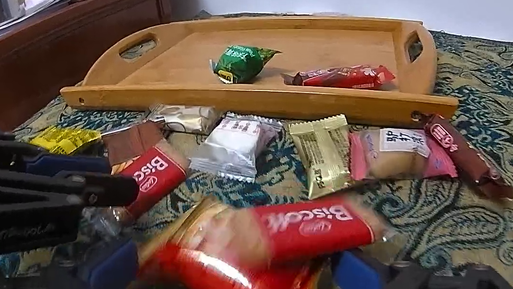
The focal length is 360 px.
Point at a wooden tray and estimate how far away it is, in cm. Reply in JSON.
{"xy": [174, 72], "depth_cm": 38.9}
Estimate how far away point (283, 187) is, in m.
0.217
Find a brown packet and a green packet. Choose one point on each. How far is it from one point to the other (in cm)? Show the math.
Brown packet: pixel (321, 141), depth: about 22.9 cm
Green packet: pixel (241, 63), depth: about 30.9 cm
Gap in the image plane: about 8.8 cm
Depth gap = 30.9 - 22.9 = 8.0 cm
Distance = sqrt(gap in the image plane^2 + depth gap^2) = sqrt(8.8^2 + 8.0^2) = 11.9 cm
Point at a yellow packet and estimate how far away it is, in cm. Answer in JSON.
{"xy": [65, 141], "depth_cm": 27.3}
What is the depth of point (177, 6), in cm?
78.1
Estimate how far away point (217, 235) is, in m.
0.134
